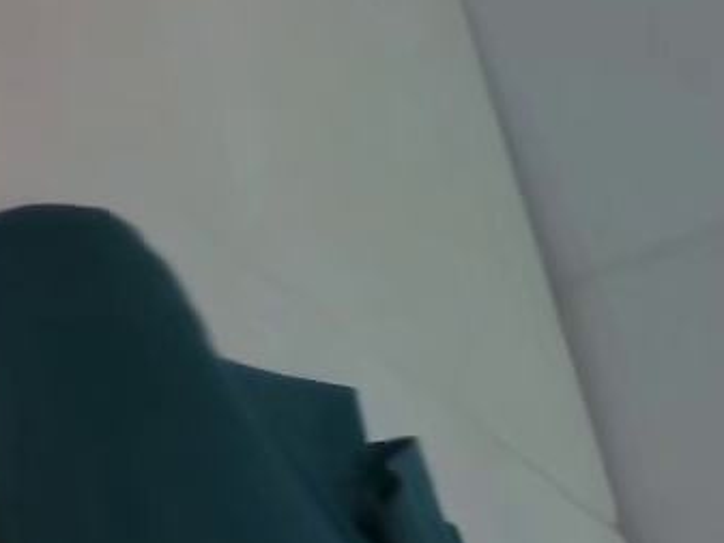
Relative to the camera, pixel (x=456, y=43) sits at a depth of 41.3 inches.
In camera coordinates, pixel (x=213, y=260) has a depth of 18.9 inches.
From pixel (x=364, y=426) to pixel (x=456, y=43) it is 22.5 inches.
